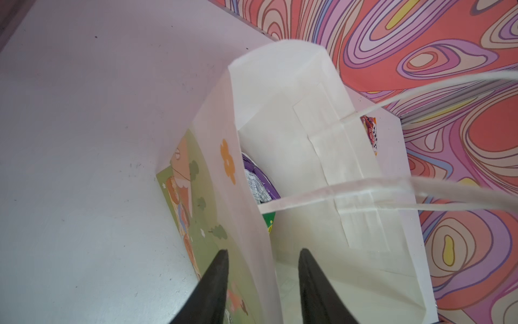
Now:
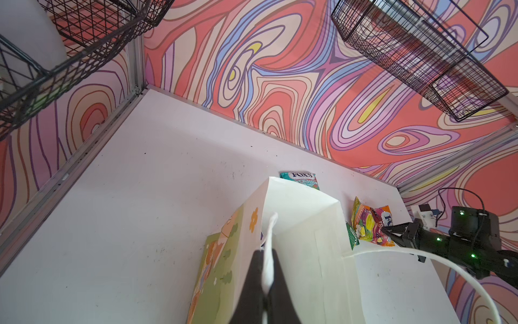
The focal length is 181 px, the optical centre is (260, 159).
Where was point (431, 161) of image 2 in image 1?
[448, 90]
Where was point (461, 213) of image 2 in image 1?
moved
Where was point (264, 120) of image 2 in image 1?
[265, 13]
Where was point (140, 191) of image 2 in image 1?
[97, 91]
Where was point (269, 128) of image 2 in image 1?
[270, 27]
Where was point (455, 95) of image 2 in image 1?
out of view
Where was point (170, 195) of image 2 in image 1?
[140, 101]
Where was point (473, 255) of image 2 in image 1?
moved
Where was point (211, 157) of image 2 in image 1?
[193, 57]
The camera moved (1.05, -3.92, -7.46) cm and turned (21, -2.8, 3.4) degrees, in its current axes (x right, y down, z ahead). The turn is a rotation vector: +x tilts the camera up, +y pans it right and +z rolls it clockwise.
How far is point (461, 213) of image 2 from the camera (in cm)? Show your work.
Same point in image 1: it moved, so can't triangulate
Depth by eye ≈ 43.5 cm
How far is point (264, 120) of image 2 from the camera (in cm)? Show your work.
Same point in image 1: (265, 13)
Lens distortion: small, but non-square pixels can throw off triangulation
Depth by eye ≈ 68.6 cm
